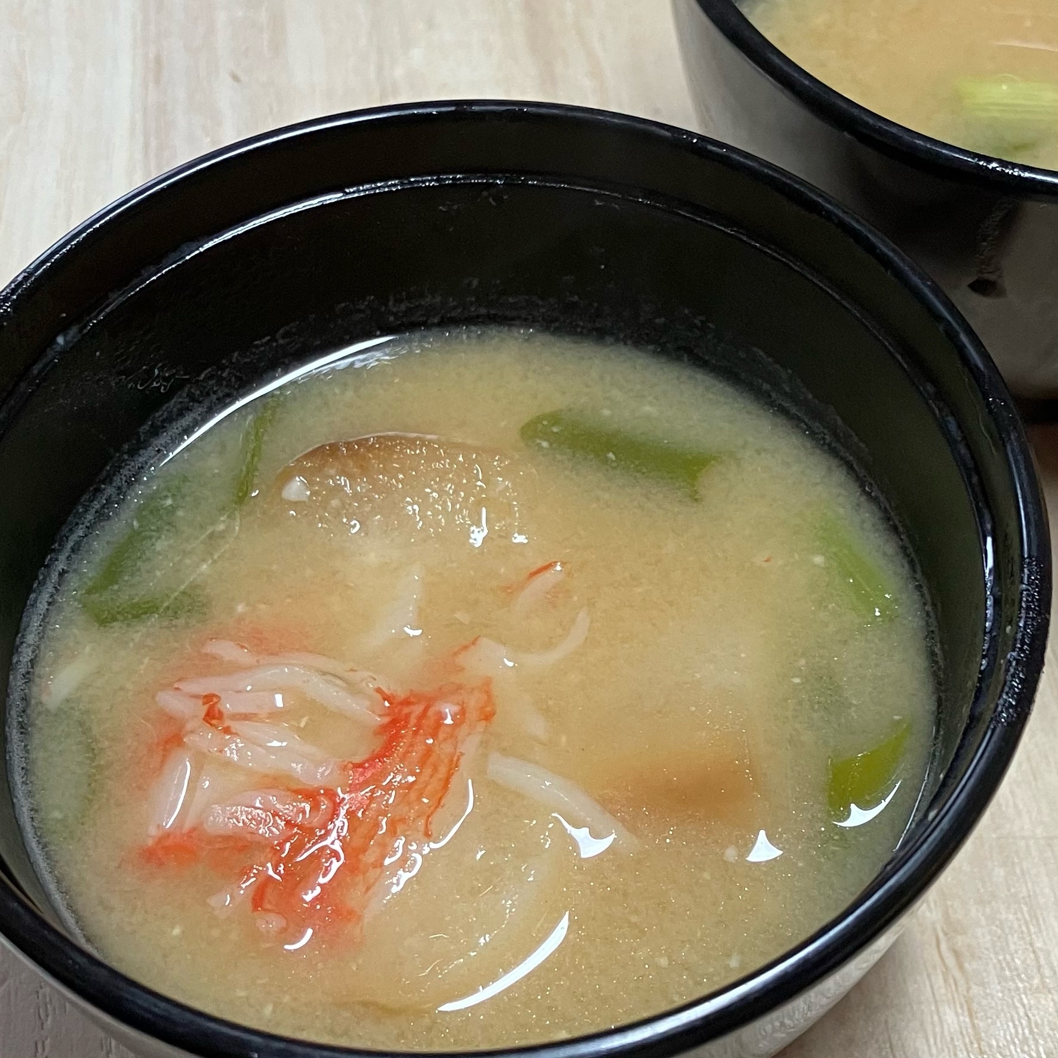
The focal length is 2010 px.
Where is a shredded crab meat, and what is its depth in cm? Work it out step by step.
Position in the image: (322, 807)
Edge pixels: (150, 864), (493, 712)
Size in the image = √((493 − 150)² + (864 − 712)²) = 375 px
True size ≈ 3.8 cm
Depth = focal length × true size / size in the image = 2010 × 3.8 / 375 = 20.4 cm
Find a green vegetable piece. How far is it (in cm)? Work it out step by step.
Position in the image: (619, 448)
Edge pixels: (526, 424), (701, 471)
Size in the image = √((701 − 526)² + (471 − 424)²) = 181 px
True size ≈ 2.1 cm
Depth = focal length × true size / size in the image = 2010 × 2.1 / 181 = 23.3 cm
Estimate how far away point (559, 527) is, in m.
0.226
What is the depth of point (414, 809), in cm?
20.1
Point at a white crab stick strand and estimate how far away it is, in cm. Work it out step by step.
Position in the image: (288, 682)
Edge pixels: (178, 682), (371, 698)
Size in the image = √((371 − 178)² + (698 − 682)²) = 194 px
True size ≈ 2.0 cm
Depth = focal length × true size / size in the image = 2010 × 2.0 / 194 = 20.7 cm
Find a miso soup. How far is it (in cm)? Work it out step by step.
Position in the image: (473, 700)
Edge pixels: (22, 763), (923, 630)
Size in the image = √((923 − 22)² + (763 − 630)²) = 911 px
True size ≈ 9.6 cm
Depth = focal length × true size / size in the image = 2010 × 9.6 / 911 = 21.2 cm
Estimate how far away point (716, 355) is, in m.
0.236
